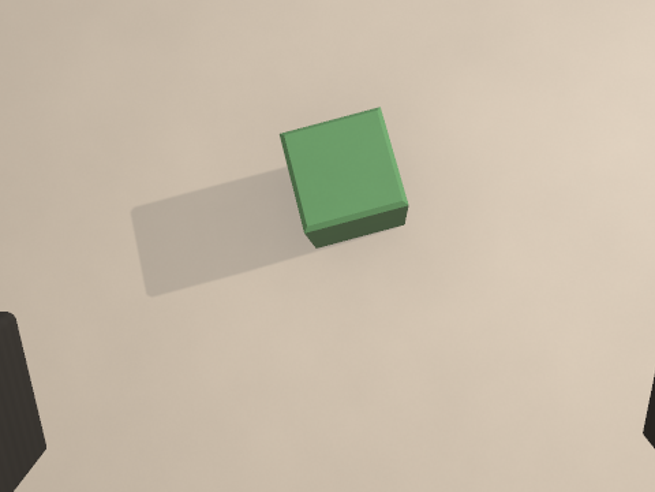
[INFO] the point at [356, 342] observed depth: 17.7 cm
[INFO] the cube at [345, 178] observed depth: 15.4 cm
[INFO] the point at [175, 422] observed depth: 17.9 cm
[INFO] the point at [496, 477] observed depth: 16.6 cm
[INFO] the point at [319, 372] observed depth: 17.7 cm
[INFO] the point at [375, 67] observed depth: 19.2 cm
